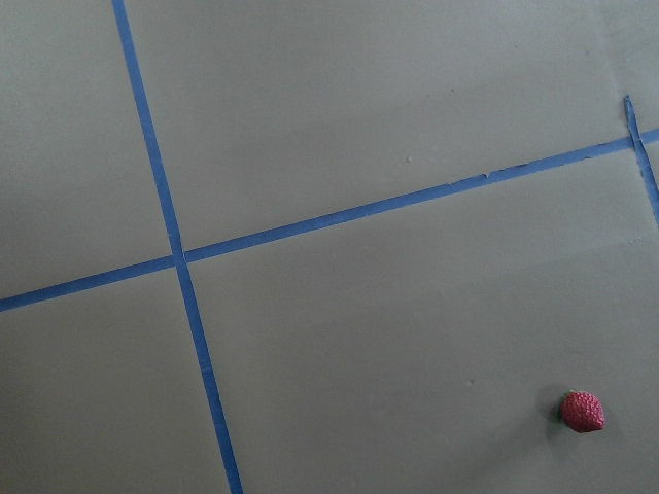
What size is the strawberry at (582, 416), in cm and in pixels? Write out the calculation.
Actual span ≈ 3.0 cm
Endpoints: (579, 391), (584, 431)
Span in pixels = √((584 − 579)² + (431 − 391)²) = 40 px
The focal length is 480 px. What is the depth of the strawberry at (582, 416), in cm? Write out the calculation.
Distance = focal length × actual span / span in pixels = 480 × 3.0 / 40 = 36.0 cm
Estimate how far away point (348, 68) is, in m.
0.409
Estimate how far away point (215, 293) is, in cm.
39.5
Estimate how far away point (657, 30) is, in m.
0.414
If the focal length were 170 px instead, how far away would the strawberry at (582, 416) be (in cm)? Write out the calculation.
Distance = focal length × actual span / span in pixels = 170 × 3.0 / 40 = 12.8 cm
